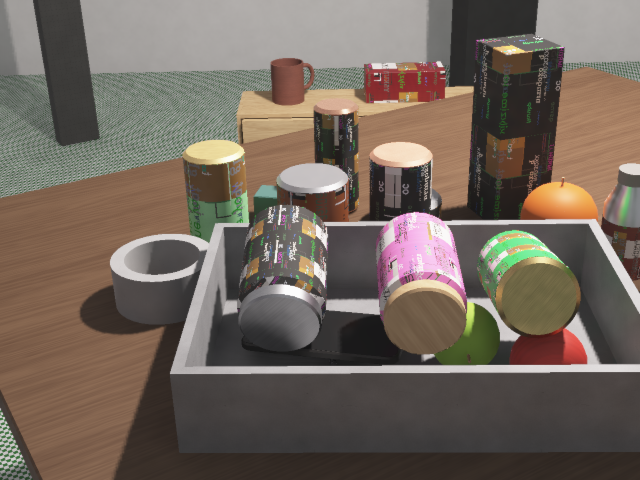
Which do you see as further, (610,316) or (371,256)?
(371,256)

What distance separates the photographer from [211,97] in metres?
3.653

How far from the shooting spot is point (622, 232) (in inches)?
34.02

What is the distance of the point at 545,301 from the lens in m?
0.688

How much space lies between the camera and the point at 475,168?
1051 millimetres

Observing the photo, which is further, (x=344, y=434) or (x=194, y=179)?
(x=194, y=179)

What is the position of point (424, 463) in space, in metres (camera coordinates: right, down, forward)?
(0.080, 0.171, 0.674)

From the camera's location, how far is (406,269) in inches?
27.77

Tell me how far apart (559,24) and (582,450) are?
11.559ft

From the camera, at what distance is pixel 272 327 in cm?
75.7

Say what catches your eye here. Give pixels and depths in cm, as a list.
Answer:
- jar (420, 284): 68.7 cm

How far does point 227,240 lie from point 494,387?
0.340 m

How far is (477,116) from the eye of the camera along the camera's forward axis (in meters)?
1.024

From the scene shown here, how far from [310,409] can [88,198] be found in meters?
0.583

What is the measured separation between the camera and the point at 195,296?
2.492 feet

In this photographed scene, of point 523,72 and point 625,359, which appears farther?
point 523,72

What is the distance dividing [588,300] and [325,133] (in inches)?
13.94

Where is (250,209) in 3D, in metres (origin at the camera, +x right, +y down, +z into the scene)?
(-0.087, -0.038, 1.098)
